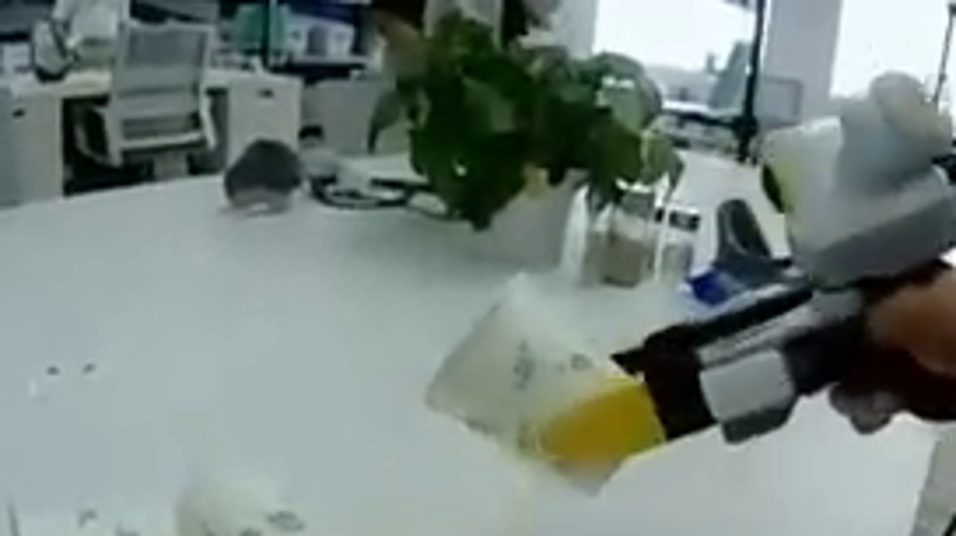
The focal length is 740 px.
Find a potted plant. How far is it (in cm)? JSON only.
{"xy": [513, 127], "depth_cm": 82.7}
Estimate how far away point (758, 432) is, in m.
0.272
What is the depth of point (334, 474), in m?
0.477
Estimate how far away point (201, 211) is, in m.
1.037
